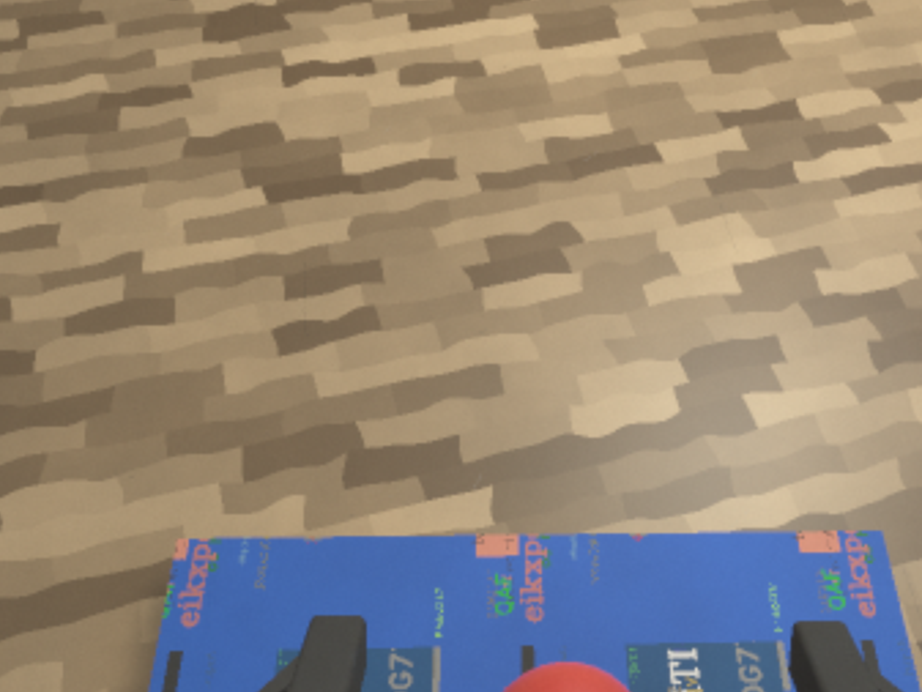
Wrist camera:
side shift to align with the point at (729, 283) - Right 2.7 in.
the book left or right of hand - Left.
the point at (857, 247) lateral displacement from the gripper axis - Right 4.7 in.
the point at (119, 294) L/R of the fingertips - Left.
